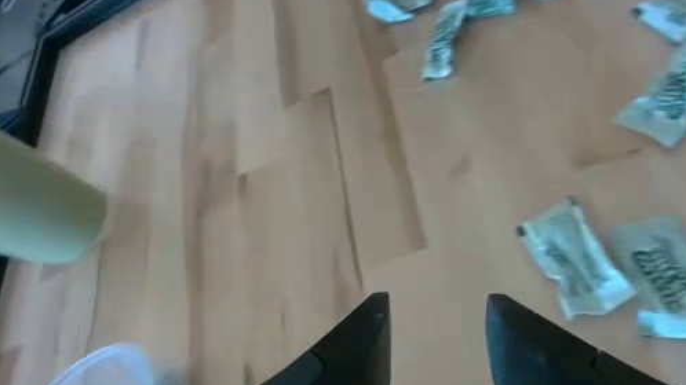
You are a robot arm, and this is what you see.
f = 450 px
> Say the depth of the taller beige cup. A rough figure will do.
The camera is 33cm from the taller beige cup.
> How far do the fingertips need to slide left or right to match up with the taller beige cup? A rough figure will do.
Close to 29cm left.
